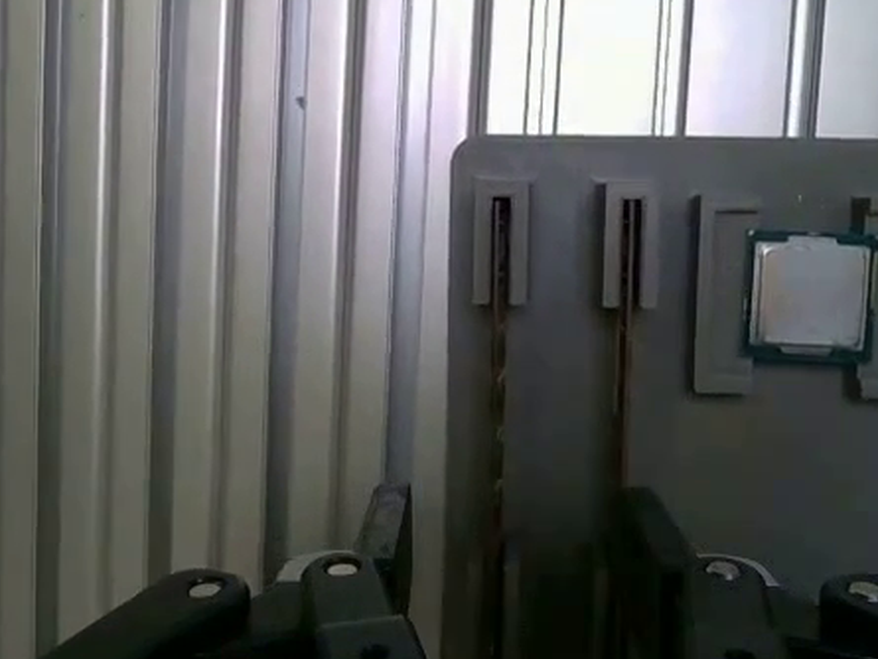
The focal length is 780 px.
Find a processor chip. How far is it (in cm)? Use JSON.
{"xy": [809, 292], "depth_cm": 22.0}
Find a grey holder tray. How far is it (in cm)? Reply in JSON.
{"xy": [813, 515], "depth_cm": 23.5}
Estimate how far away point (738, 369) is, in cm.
22.6
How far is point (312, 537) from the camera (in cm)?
25.4
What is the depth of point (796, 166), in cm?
22.9
